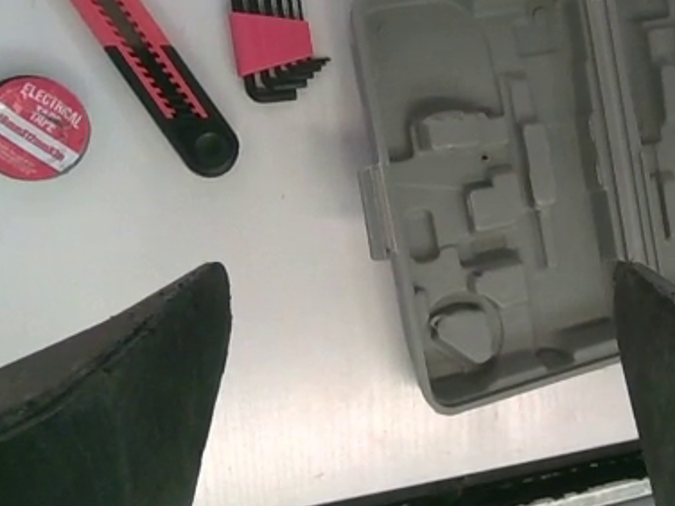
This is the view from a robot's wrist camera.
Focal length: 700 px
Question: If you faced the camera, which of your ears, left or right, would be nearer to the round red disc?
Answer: right

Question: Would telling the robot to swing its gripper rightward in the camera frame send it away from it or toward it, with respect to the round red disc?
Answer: away from it

